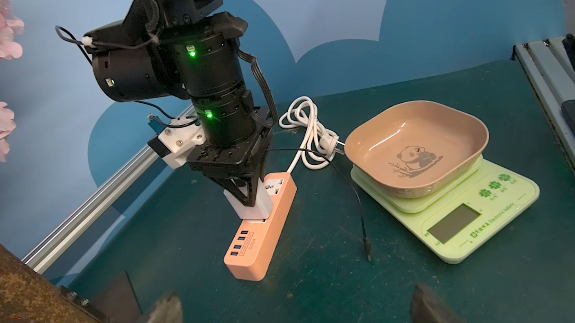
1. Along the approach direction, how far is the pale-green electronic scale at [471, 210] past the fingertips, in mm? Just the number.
163
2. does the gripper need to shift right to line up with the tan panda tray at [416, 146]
yes
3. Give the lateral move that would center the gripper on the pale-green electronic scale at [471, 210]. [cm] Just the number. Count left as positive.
-18.7
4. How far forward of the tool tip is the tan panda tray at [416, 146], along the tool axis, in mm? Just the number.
253
